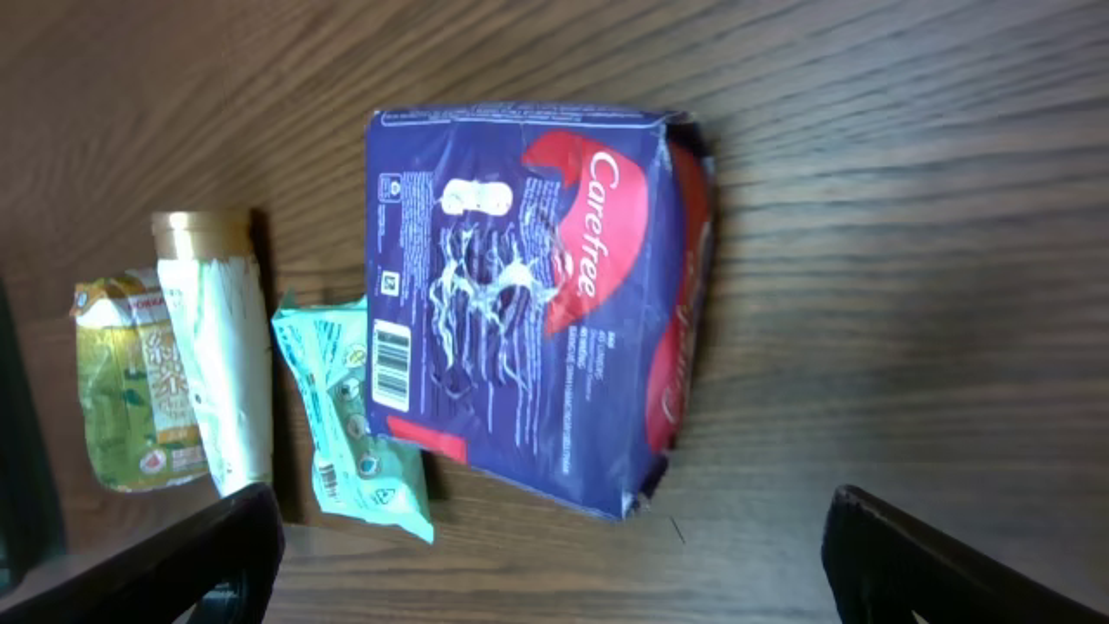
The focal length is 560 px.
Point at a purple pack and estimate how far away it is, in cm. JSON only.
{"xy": [522, 295], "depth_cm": 17.6}
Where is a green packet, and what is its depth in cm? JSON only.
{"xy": [130, 382], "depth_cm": 34.2}
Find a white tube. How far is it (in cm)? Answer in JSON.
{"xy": [217, 349], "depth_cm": 30.1}
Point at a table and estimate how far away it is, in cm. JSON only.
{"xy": [901, 208], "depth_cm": 17.4}
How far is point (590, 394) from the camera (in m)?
0.172
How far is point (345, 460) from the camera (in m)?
0.271
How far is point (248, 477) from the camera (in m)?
0.315
